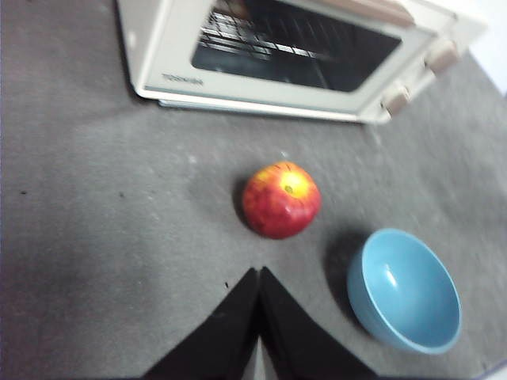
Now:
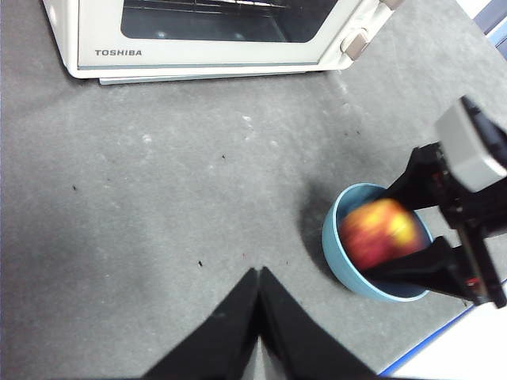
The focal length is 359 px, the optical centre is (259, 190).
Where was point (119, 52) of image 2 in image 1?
[183, 79]
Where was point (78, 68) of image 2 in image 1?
[145, 88]
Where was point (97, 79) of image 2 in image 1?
[157, 100]
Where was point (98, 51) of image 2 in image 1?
[165, 75]
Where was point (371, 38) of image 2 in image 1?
[412, 97]
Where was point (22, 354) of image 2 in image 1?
[49, 345]
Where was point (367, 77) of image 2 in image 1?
[401, 133]
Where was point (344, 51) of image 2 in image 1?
[383, 106]
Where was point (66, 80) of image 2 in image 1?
[128, 97]
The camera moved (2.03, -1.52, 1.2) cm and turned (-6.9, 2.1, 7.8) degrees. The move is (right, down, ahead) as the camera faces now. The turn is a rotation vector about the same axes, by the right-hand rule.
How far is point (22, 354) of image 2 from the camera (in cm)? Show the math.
In image 1: (49, 345)
Lens distortion: small
Without the rotation = (49, 345) rotated by (6.9, -2.1, -7.8) degrees = (61, 325)
Disparity in x = 61 - 22 = 39 px
Pixels from centre = 61 - 259 = -198 px
Depth = (focal length · move right - pixels from centre · move ahead) / disparity = (359 · 2.03 - (-198) · 1.2) / 39 = (728.77 - (-237.6)) / 39 = 966.37 / 39 = 24.8 cm
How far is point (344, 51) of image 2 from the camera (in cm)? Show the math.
In image 1: (383, 106)
Lens distortion: small
Without the rotation = (383, 106) rotated by (6.9, -2.1, -7.8) degrees = (357, 44)
Disparity in x = 357 - 344 = 13 px
Pixels from centre = 357 - 259 = 98 px
Depth = (focal length · move right - pixels from centre · move ahead) / disparity = (359 · 2.03 - 98 · 1.2) / 13 = (728.77 - 117.6) / 13 = 611.17 / 13 = 47.0 cm
